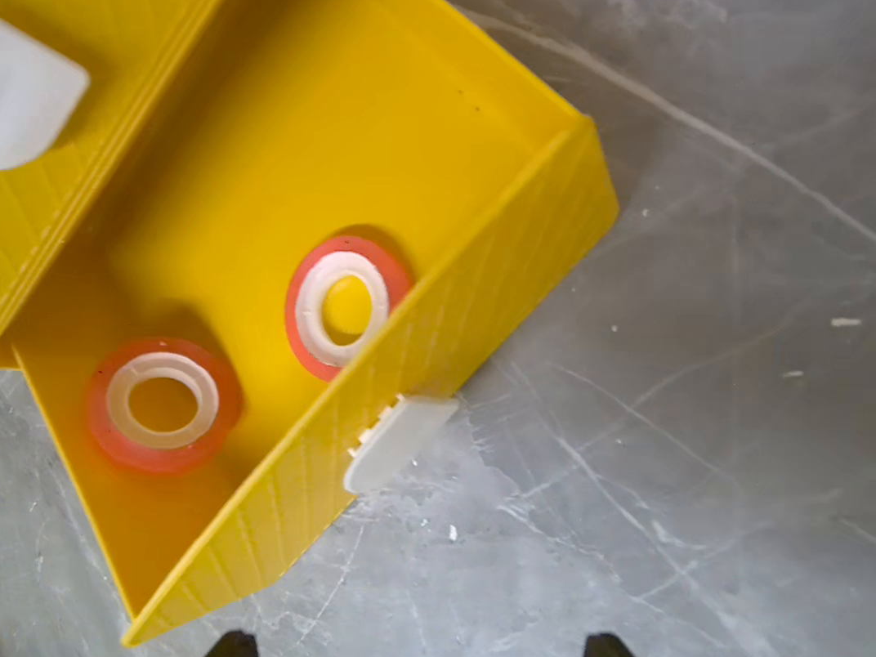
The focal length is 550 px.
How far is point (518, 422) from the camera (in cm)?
18.3
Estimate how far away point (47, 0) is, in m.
0.135
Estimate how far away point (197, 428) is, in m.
0.218
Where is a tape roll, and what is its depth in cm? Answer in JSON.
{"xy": [160, 452], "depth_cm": 20.7}
